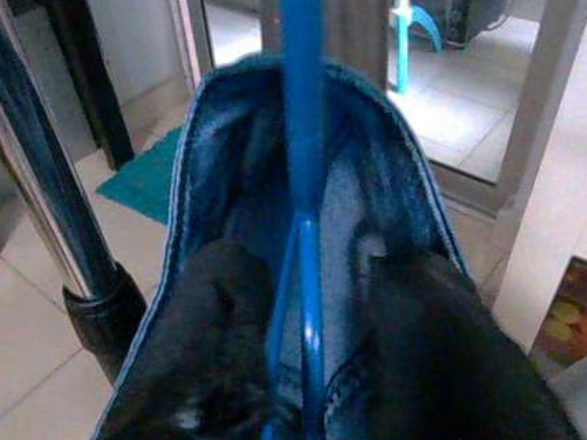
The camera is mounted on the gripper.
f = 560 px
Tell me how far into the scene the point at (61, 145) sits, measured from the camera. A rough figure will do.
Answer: That's 7 in.
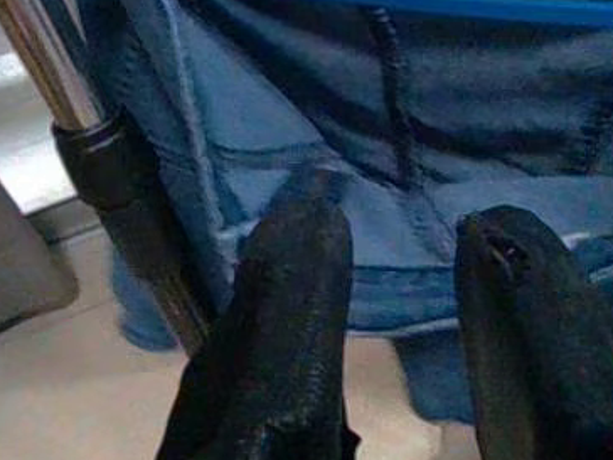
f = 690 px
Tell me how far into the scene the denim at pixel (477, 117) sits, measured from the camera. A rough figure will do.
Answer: That's 9 in.
